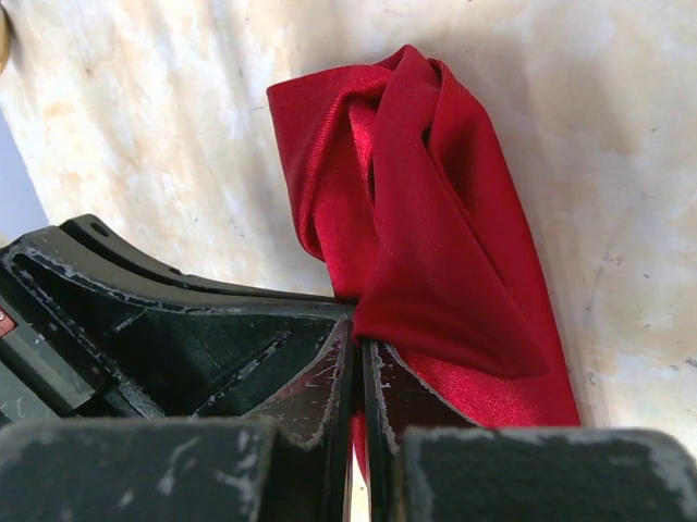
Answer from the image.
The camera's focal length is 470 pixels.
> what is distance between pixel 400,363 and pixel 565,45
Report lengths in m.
Best guess: 0.084 m.
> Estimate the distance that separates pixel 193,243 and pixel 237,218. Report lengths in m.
About 0.060 m.
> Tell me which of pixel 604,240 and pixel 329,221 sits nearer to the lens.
Pixel 604,240, by the look of it.
